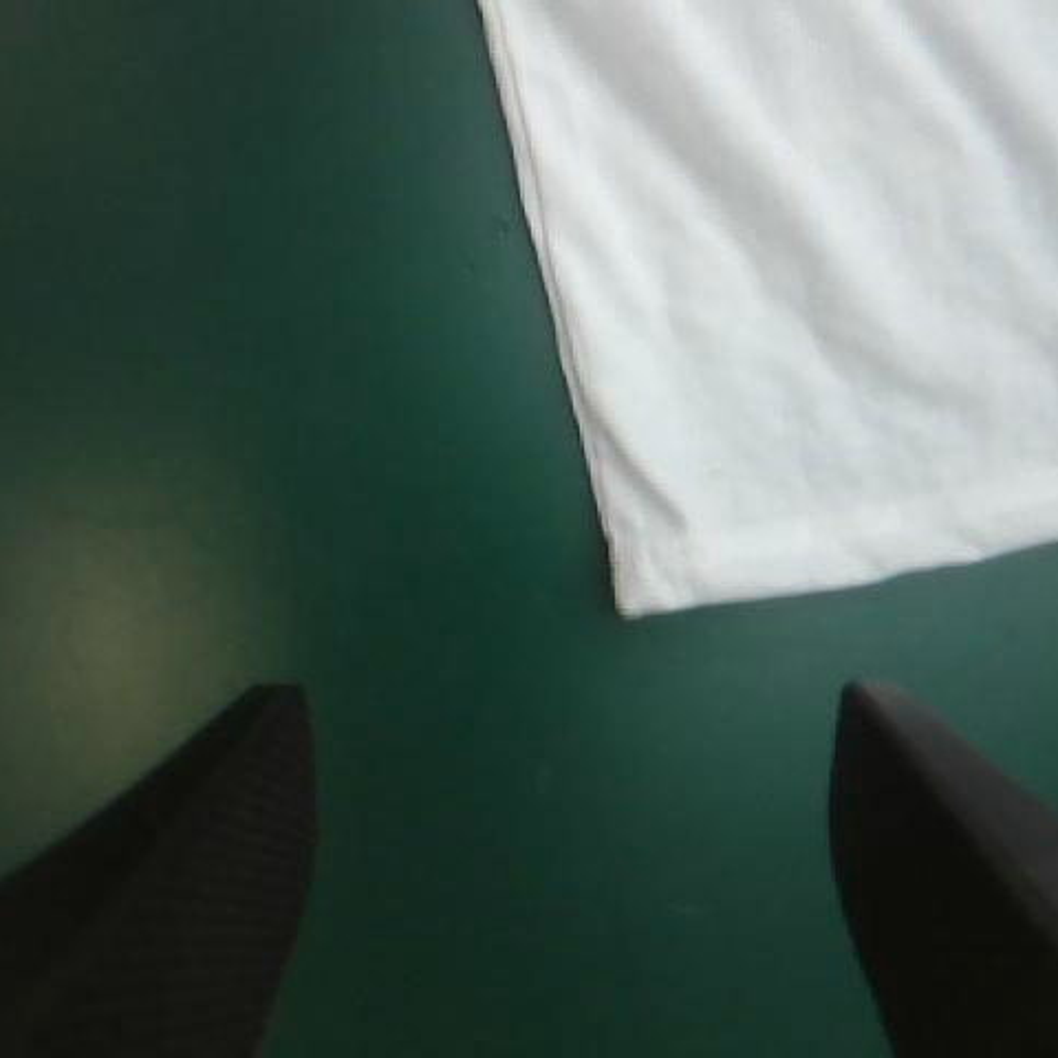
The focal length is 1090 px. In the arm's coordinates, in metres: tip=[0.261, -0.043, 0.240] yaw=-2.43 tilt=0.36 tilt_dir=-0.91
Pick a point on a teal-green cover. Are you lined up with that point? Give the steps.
Teal-green cover: at (142, 331)
Where the gripper would land: (566, 592)
Gap right in the picture: about -0.107 m
Gap up in the picture: about 0.071 m
Picture right, in the arm's axes = (cos(yaw), sin(yaw)) = (cos(-2.43), sin(-2.43)) = (-0.757, -0.653)
Picture up, in the arm's axes = (-sin(yaw), cos(yaw)) = (0.653, -0.757)
Move = gap right * picture right + gap up * picture up = -0.107 * (-0.757, -0.653) + 0.071 * (0.653, -0.757) = (0.127, 0.016) m
New position = tip + move = (0.261, -0.043) + (0.127, 0.016) = (0.388, -0.027) m
Distance to move = sqrt(0.127^2 + 0.016^2) = 0.128 m
Lined up (within 0.02 m)? 0.128 >= 0.02, so no
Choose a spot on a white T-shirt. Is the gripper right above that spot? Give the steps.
White T-shirt: at (889, 289)
Where the gripper would land: (566, 592)
Gap right in the picture: about 0.085 m
Gap up in the picture: about 0.076 m
Picture right, in the arm's axes = (cos(yaw), sin(yaw)) = (cos(-2.43), sin(-2.43)) = (-0.757, -0.653)
Picture up, in the arm's axes = (-sin(yaw), cos(yaw)) = (0.653, -0.757)
Move = gap right * picture right + gap up * picture up = 0.085 * (-0.757, -0.653) + 0.076 * (0.653, -0.757) = (-0.015, -0.113) m
New position = tip + move = (0.261, -0.043) + (-0.015, -0.113) = (0.246, -0.156) m
Distance to move = sqrt((-0.015)^2 + (-0.113)^2) = 0.114 m
Lined up (within 0.02 m)? 0.114 >= 0.02, so no
